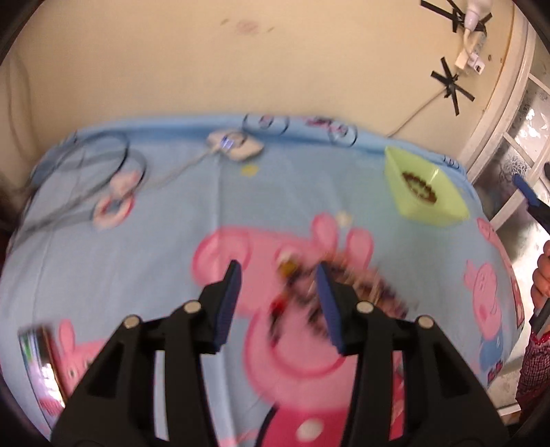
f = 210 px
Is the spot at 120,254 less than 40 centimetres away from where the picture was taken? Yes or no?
yes
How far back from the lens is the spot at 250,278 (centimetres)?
approximately 20.6 centimetres
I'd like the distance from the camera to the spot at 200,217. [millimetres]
approximately 241 millimetres
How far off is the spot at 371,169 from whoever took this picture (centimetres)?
approximately 38.0 centimetres
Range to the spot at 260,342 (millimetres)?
approximately 167 millimetres
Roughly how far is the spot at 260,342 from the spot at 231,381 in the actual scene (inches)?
approximately 1.8 inches
